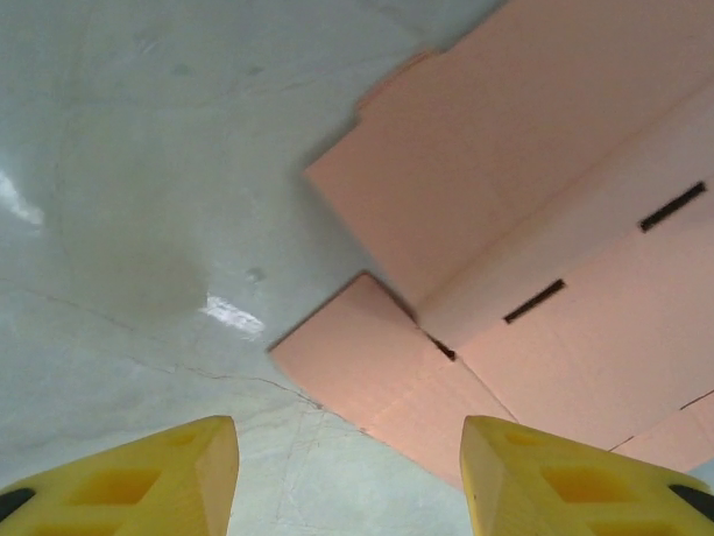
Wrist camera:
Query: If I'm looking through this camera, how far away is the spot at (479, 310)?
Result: 134 millimetres
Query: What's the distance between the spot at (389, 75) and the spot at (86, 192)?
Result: 61 millimetres
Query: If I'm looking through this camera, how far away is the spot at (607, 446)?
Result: 227 millimetres
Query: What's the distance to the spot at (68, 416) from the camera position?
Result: 106 millimetres
